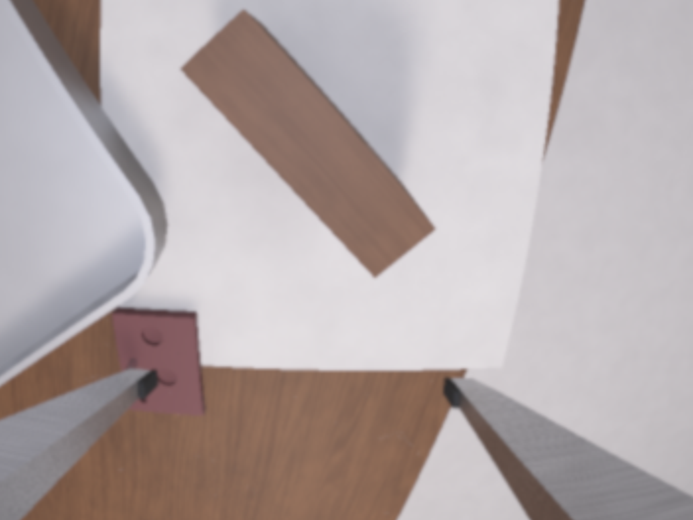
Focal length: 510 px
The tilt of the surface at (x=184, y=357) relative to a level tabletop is 0°.
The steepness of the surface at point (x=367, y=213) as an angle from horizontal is 0°.
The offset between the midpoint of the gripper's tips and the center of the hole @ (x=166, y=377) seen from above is 14.2 centimetres.
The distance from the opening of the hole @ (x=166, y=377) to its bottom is 0.3 centimetres.
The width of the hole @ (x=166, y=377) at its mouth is 1.5 centimetres.
